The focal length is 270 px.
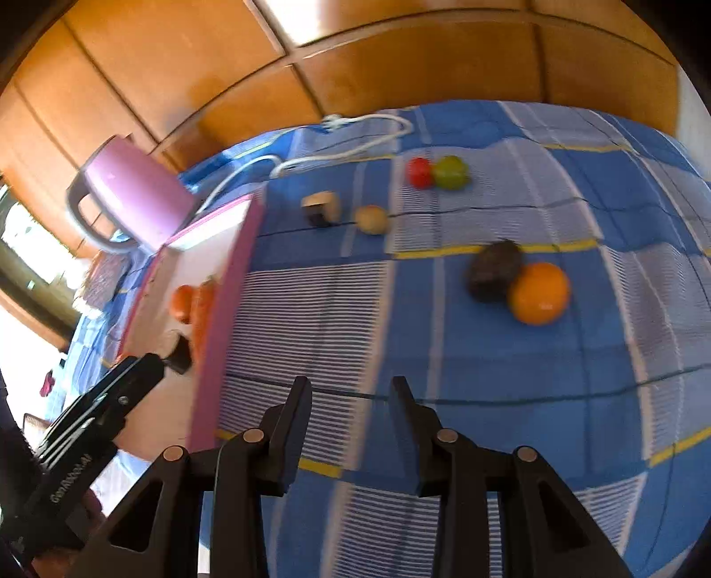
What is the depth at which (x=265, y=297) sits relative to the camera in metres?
0.232

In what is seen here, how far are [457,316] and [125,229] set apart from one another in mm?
511

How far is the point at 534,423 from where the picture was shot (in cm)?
10.8

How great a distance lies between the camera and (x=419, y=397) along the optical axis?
0.142 metres

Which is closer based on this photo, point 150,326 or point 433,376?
point 433,376

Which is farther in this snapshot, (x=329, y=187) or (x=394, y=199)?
(x=329, y=187)

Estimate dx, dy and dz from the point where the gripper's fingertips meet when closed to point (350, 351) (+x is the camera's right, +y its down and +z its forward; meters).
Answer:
(0.000, -0.010, 0.045)

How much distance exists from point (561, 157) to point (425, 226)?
0.613 ft

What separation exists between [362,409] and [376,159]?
266 millimetres

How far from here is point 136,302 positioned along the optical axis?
28.8 centimetres

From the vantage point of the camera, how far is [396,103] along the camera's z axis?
34.8 cm

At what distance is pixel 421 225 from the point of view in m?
0.211

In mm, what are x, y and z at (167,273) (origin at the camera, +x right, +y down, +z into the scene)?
(-267, -55, 337)

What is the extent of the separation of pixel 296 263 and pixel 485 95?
1.334 feet

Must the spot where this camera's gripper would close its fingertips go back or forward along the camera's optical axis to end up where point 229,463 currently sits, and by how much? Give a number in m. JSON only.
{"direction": "back", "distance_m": 0.067}

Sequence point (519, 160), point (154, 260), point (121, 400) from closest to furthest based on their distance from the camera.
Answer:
point (121, 400), point (519, 160), point (154, 260)

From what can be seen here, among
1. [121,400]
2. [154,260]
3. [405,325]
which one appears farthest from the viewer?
[154,260]

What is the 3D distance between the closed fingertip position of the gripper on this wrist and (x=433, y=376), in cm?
4.9

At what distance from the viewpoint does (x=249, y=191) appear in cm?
33.0

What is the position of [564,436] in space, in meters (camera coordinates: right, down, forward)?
(0.110, 0.065, 0.096)

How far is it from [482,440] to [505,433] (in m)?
0.013

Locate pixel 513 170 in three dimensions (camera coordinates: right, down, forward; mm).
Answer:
(157, -134, 201)

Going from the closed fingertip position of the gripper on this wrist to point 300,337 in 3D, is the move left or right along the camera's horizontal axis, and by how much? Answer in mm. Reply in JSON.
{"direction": "left", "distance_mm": 36}

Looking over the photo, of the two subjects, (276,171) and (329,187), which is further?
(276,171)

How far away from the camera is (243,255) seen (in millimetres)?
256

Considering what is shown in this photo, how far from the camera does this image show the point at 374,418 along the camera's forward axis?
14.4 centimetres

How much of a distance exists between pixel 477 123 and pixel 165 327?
0.451 m
